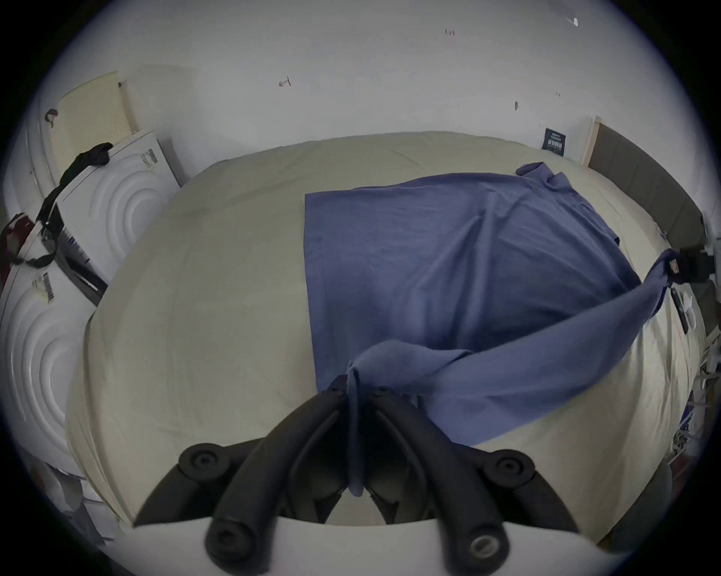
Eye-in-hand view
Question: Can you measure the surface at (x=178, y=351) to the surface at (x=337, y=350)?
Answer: 7.8 in

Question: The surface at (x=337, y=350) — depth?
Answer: 6.8 in

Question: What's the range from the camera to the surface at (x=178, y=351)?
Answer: 7.2 in

